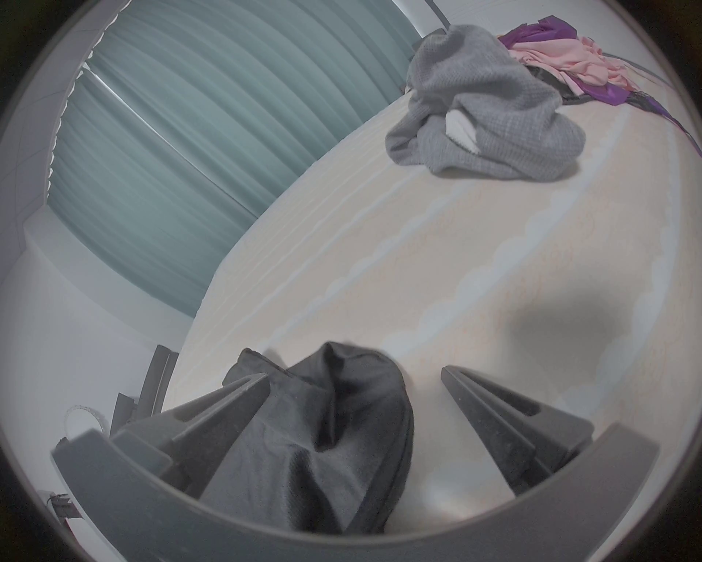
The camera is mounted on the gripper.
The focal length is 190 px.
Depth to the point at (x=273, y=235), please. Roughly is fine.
It's 0.46 meters away.
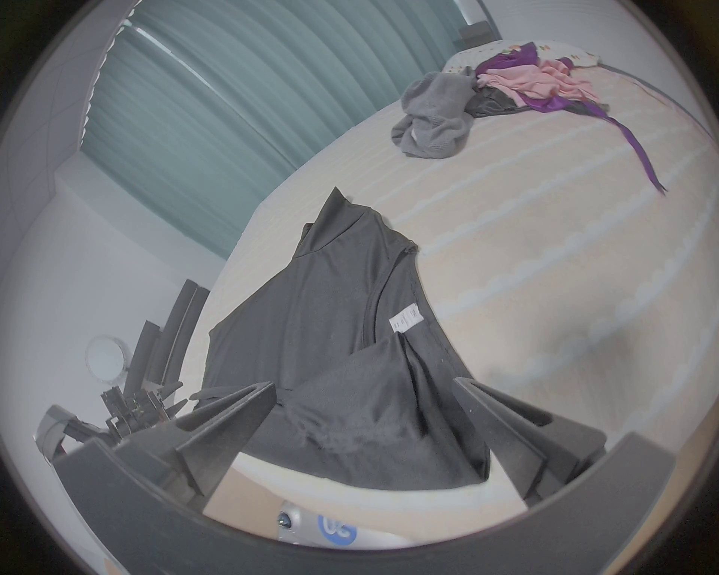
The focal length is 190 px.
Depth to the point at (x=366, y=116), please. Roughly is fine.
It's 1.12 meters away.
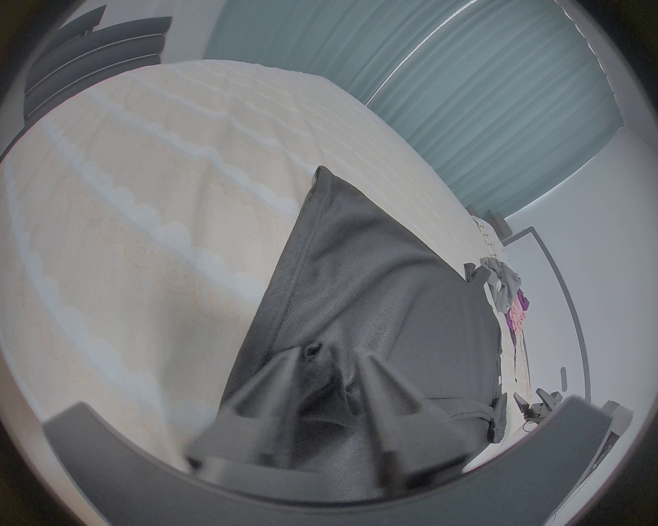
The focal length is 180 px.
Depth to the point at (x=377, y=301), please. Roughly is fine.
It's 0.15 meters away.
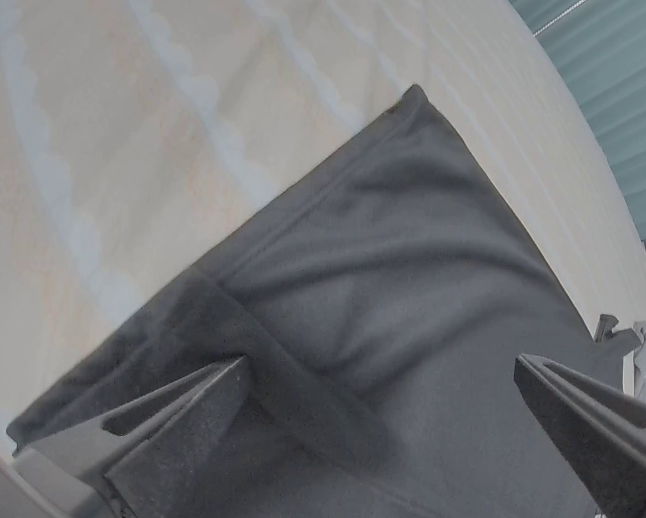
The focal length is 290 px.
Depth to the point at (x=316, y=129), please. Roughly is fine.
It's 0.16 meters away.
